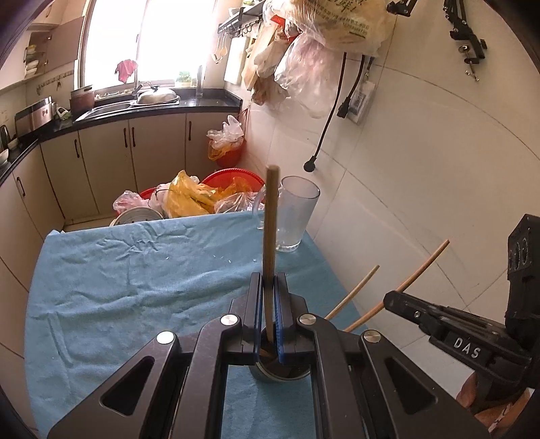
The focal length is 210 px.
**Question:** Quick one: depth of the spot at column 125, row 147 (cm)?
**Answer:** 99.4cm, roughly.

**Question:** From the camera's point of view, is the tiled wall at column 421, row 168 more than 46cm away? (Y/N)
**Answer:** N

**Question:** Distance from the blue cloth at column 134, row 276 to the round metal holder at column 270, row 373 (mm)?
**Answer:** It's about 295mm.

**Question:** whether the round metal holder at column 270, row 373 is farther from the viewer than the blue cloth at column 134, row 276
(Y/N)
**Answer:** N

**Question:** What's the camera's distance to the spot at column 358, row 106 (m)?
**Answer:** Close to 0.410m.

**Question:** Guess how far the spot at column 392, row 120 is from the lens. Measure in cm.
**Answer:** Looks like 34.7cm.

